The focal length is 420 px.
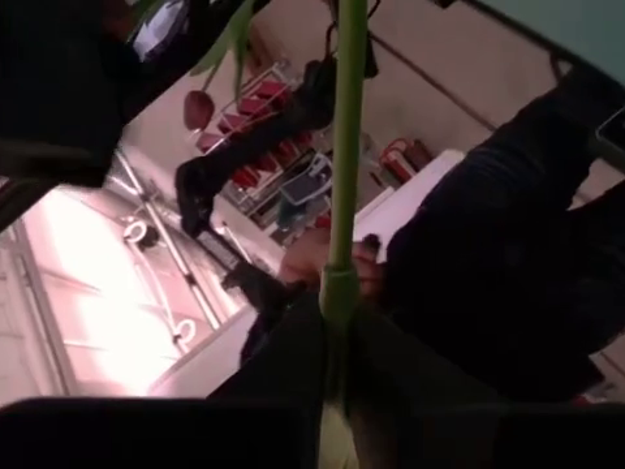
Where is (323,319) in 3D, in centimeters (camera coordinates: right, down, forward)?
(0.2, 1.8, 8.9)

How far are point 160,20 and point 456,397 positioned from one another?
0.563 m

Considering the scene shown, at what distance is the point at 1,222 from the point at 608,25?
0.669 m

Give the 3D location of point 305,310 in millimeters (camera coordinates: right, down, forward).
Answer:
(-2, 17, 93)

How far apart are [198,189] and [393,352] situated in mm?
663

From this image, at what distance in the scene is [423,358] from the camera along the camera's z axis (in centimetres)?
7.1

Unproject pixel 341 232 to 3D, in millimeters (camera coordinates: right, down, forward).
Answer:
(6, 0, 93)

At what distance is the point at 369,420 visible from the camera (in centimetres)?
7.4

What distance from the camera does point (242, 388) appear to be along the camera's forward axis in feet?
0.195

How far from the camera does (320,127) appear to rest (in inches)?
28.71

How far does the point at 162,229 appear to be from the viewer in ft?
14.213

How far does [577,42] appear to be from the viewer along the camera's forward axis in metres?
0.359

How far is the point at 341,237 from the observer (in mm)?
94

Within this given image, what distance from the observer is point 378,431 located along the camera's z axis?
0.070m

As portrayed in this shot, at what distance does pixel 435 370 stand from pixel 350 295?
31 millimetres

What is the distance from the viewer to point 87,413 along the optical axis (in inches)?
1.36

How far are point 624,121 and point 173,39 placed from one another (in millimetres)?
466
